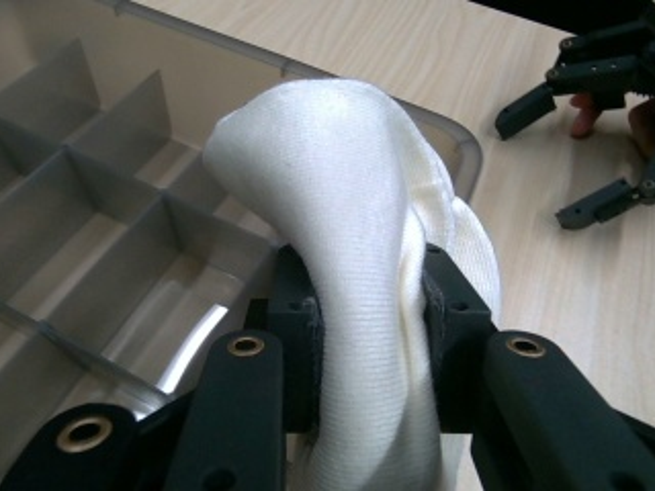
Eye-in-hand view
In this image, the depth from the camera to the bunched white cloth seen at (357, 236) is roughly 8.5 cm.
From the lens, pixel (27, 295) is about 22.3 cm away.
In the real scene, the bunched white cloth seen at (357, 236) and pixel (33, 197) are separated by 19.4 cm, point to point.
